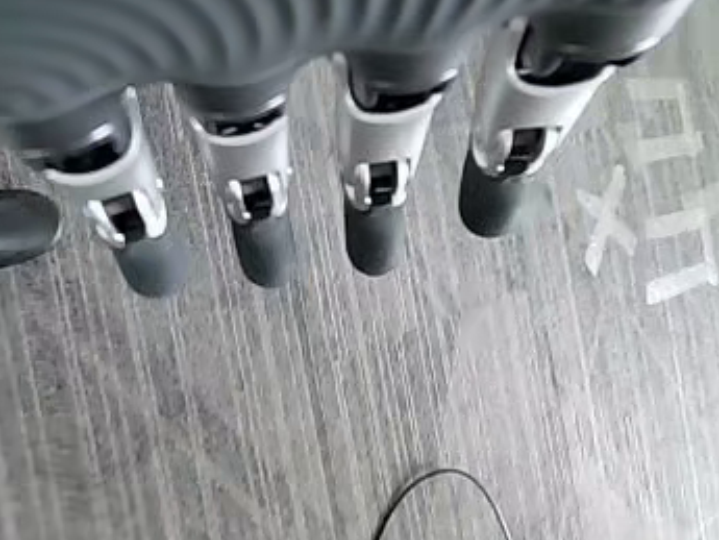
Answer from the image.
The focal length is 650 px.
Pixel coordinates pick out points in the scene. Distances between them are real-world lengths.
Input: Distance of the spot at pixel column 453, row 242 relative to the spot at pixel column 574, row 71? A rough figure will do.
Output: about 749 millimetres
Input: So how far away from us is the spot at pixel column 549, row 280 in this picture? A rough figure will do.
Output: about 931 millimetres
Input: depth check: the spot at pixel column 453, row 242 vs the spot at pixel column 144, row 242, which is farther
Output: the spot at pixel column 453, row 242
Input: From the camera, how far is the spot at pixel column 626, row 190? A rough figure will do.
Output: about 981 millimetres
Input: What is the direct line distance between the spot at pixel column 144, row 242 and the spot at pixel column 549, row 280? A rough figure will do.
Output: about 844 millimetres
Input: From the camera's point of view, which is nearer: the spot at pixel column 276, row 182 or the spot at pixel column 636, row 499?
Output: the spot at pixel column 276, row 182
